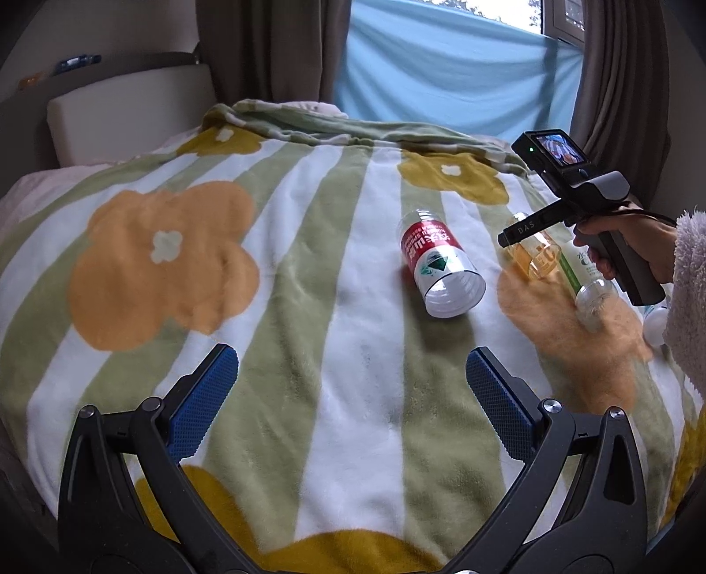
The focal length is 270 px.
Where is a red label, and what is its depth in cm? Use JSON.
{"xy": [425, 236], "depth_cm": 27.1}
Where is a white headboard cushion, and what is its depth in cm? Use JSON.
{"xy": [153, 116], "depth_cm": 52.9}
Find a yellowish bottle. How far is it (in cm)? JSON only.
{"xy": [535, 254], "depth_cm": 29.4}
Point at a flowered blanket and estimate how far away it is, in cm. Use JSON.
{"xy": [351, 449], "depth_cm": 16.0}
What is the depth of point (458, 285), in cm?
23.3
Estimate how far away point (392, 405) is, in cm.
19.0
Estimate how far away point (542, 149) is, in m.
0.196
